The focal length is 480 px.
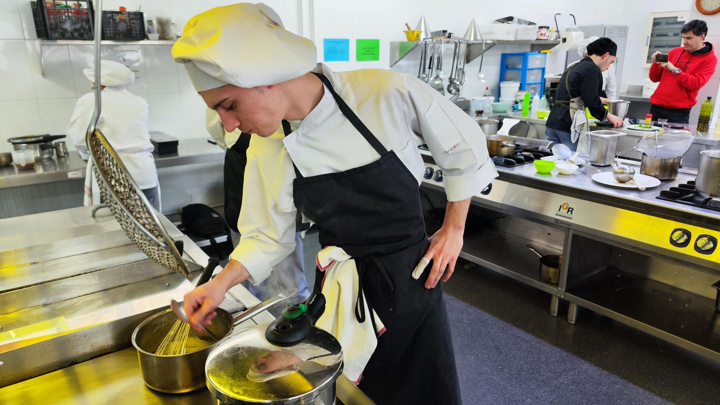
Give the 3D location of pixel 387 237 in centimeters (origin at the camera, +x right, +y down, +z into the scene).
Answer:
(7, 9, 127)

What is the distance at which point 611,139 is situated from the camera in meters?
2.80

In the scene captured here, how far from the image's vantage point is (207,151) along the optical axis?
3760 mm

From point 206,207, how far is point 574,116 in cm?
301

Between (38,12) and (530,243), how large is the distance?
12.1 ft

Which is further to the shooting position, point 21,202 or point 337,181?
point 21,202

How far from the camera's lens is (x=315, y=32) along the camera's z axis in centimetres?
425

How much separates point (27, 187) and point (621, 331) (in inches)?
158

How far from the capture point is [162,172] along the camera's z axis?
415 cm

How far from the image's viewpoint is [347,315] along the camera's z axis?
133 centimetres

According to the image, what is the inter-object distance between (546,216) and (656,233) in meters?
0.55

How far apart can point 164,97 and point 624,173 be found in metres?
3.41

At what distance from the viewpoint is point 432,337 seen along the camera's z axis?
1371mm

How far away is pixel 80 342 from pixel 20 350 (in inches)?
4.1

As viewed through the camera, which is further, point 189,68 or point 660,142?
point 660,142

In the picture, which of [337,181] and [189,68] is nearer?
[189,68]

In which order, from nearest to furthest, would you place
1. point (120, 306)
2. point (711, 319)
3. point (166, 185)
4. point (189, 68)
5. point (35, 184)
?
point (189, 68) < point (120, 306) < point (711, 319) < point (35, 184) < point (166, 185)

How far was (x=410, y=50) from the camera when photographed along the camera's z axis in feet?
15.2

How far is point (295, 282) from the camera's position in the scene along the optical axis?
2.48 metres

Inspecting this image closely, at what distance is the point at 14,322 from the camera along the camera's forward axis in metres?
1.13

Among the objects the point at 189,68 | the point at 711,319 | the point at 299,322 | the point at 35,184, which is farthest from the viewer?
the point at 35,184

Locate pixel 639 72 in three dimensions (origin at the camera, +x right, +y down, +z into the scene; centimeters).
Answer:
(428, -198, 734)

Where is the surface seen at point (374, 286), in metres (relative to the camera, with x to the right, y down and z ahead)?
(0.04, 0.23, 1.30)
